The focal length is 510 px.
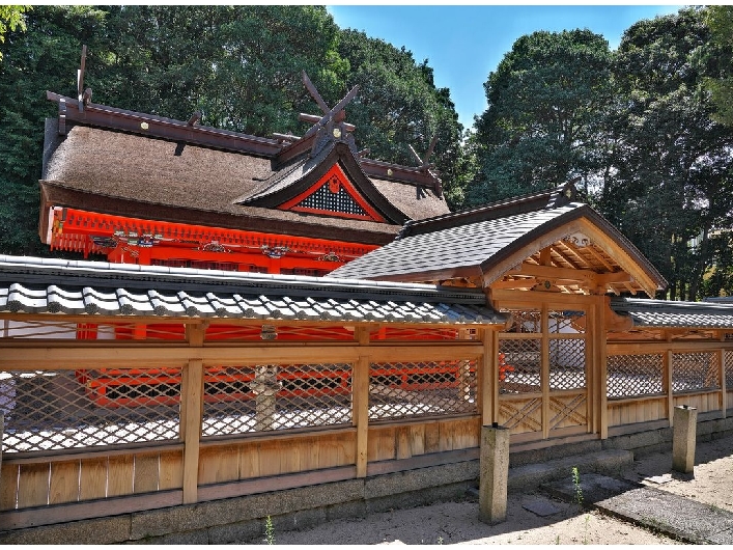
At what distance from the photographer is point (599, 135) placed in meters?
28.2

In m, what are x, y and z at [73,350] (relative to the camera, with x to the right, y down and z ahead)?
(-2.64, 0.68, 4.55)

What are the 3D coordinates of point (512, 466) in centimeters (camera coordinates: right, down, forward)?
(213, 279, 743)

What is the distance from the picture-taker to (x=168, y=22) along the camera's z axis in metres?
29.2

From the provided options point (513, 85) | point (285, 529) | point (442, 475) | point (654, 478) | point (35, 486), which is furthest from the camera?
point (513, 85)

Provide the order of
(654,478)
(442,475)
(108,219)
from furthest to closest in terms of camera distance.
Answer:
(108,219) → (654,478) → (442,475)

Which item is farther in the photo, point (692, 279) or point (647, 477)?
point (692, 279)

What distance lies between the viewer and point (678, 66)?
27.1 m

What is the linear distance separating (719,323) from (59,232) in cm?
1322

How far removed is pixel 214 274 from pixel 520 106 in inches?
1131

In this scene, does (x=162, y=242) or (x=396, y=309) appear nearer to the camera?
(x=396, y=309)

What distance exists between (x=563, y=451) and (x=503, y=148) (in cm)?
2389

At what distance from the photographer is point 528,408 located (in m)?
7.73

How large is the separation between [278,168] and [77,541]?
11914 mm

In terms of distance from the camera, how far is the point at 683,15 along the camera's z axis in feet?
94.7

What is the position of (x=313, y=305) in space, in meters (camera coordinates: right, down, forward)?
(-0.55, 0.32, 5.26)

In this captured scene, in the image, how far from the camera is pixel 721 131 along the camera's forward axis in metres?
23.9

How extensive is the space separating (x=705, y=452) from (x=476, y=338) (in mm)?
5781

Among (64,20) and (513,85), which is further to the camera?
(513,85)

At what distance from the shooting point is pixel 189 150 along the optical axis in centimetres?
1395

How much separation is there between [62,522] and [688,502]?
7.28m

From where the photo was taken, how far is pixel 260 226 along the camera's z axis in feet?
35.6

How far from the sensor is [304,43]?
29.3 meters
